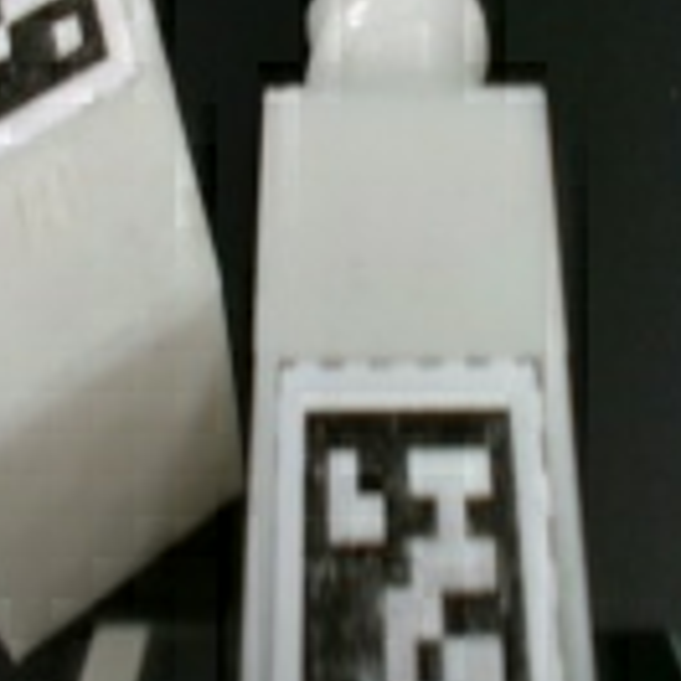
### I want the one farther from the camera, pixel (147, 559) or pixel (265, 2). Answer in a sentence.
Out of pixel (147, 559) and pixel (265, 2), the one further from the camera is pixel (265, 2).

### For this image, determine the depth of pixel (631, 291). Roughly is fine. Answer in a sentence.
From the lens, pixel (631, 291) is about 11 centimetres away.

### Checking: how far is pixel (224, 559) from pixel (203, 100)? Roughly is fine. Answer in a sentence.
The distance separating pixel (224, 559) and pixel (203, 100) is roughly 4 centimetres.

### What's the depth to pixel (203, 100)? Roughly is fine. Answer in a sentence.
The depth of pixel (203, 100) is 12 centimetres.

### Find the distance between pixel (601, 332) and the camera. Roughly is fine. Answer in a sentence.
Along the camera's viewing axis, pixel (601, 332) is 11 centimetres out.

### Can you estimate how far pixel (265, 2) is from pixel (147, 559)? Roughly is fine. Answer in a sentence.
The distance separating pixel (147, 559) and pixel (265, 2) is roughly 5 centimetres.

